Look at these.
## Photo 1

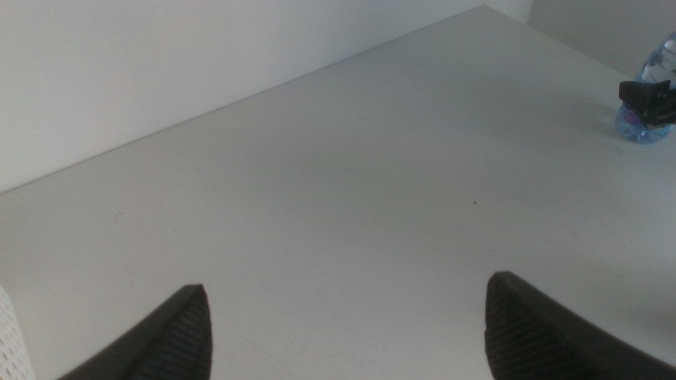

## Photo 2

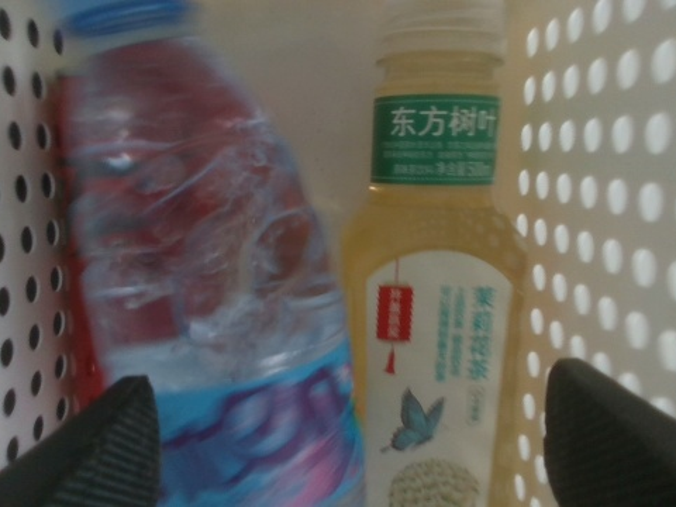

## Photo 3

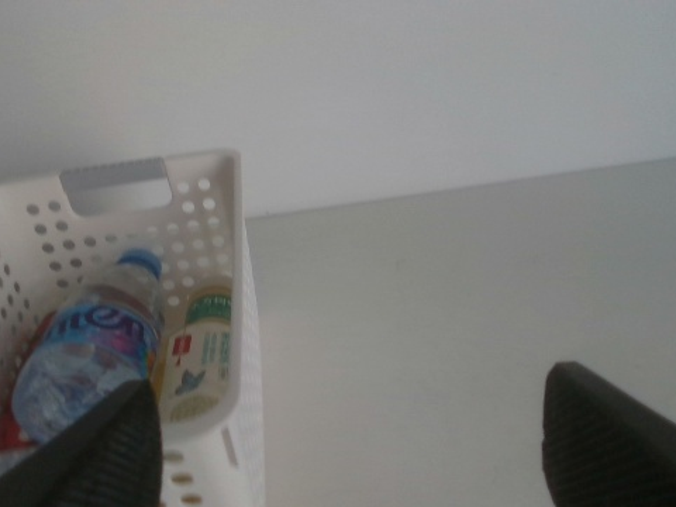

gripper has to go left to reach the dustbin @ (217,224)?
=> yes
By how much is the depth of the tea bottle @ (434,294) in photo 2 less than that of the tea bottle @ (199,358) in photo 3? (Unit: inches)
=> 7.8 inches
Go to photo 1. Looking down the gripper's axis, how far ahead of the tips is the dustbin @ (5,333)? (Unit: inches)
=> ~10.1 inches
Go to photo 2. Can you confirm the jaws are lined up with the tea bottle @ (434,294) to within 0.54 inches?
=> no
